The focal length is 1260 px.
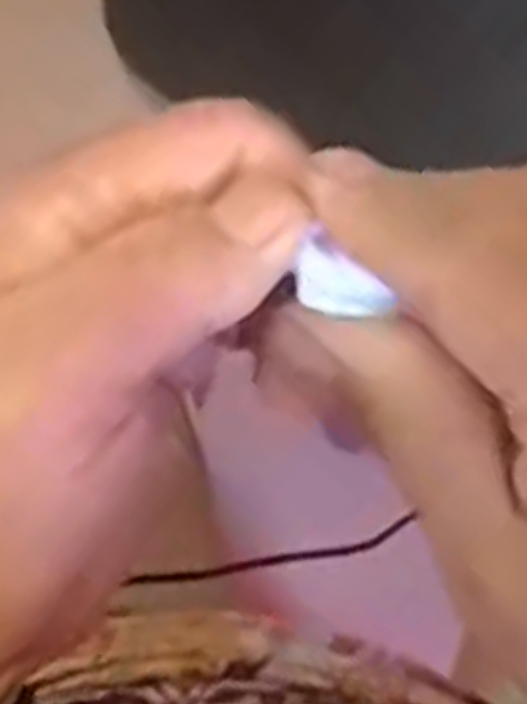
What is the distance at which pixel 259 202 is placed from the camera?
21.7cm

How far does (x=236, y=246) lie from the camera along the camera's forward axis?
21.2 cm

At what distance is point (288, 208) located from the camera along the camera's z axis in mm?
217

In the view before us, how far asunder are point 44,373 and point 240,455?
502 mm

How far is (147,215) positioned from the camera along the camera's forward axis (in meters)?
0.214

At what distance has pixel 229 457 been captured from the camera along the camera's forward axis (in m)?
0.708

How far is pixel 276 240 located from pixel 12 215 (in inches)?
1.71

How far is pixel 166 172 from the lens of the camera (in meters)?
0.218

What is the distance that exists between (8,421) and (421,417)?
0.216 ft

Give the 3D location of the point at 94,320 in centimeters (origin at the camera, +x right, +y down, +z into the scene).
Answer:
(-2.6, -0.5, 19.9)

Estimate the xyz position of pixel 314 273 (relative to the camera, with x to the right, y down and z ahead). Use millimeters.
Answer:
(9, -13, 215)

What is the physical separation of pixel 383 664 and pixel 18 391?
0.850 feet

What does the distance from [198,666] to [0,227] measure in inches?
7.98

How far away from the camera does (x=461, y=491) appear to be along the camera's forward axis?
7.99 inches

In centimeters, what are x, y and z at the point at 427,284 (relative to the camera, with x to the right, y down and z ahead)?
(2.6, -1.1, 19.8)

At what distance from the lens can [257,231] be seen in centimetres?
21.5

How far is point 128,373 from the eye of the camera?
0.204m
